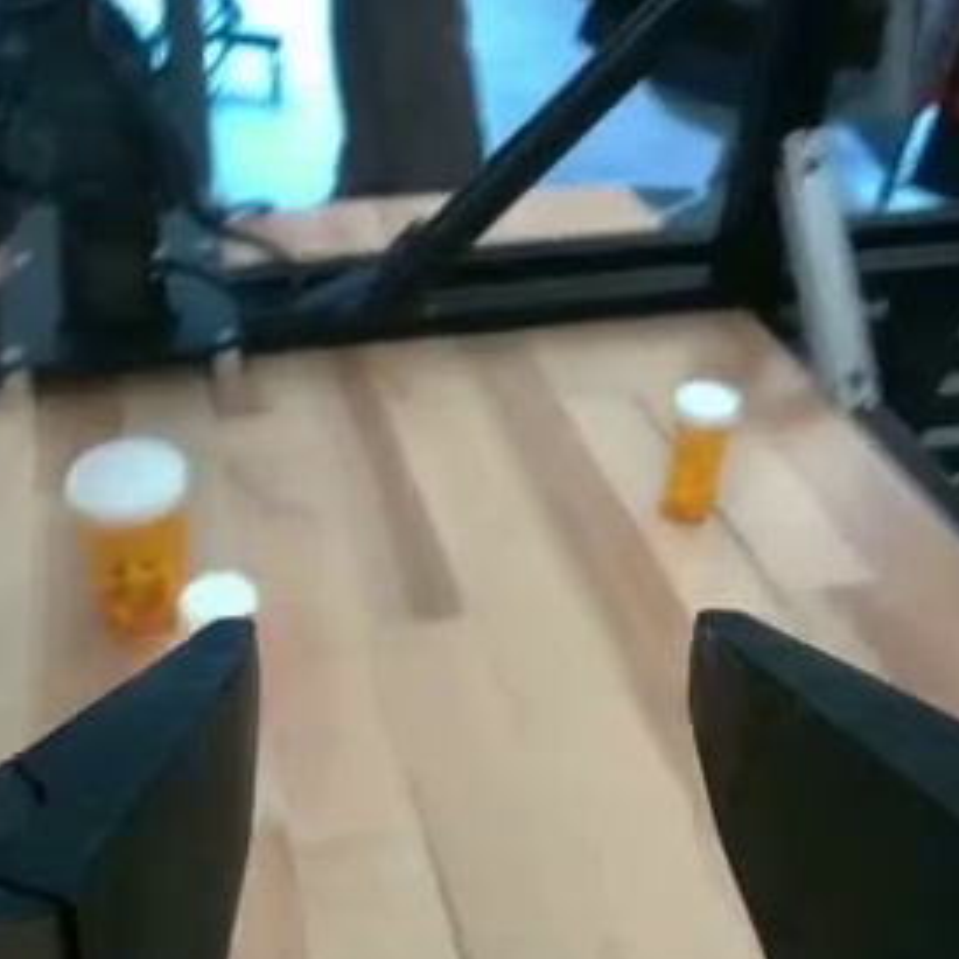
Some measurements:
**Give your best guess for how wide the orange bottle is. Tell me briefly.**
Something like 38 mm.

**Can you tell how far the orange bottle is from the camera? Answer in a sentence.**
The camera is 416 mm from the orange bottle.

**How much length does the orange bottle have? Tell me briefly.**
86 mm, roughly.

